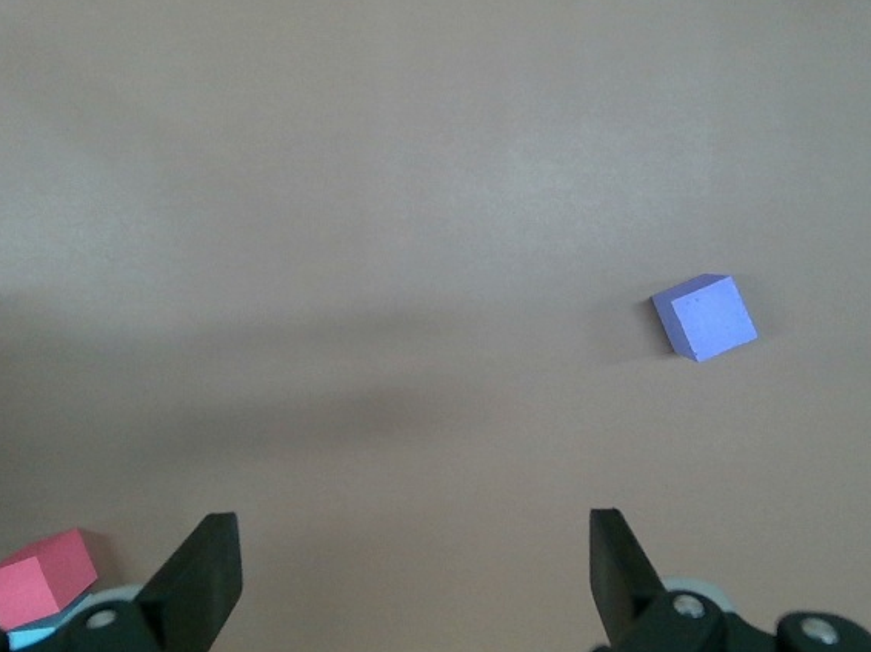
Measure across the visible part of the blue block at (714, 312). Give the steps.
Actual span ≈ 7.3 cm
Opposite edges: (666, 333), (743, 301)
Apparent span = sqrt((743 - 666)^2 + (333 - 301)^2) = 83 px
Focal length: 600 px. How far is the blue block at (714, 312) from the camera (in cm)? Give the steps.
Depth = focal length * actual span / apparent span = 600 * 7.3 / 83 = 52.8 cm
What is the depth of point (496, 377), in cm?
59.2
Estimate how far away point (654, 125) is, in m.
0.564
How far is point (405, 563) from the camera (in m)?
0.615
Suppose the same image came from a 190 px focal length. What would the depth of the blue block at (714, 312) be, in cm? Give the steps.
Depth = focal length * actual span / apparent span = 190 * 7.3 / 83 = 16.7 cm
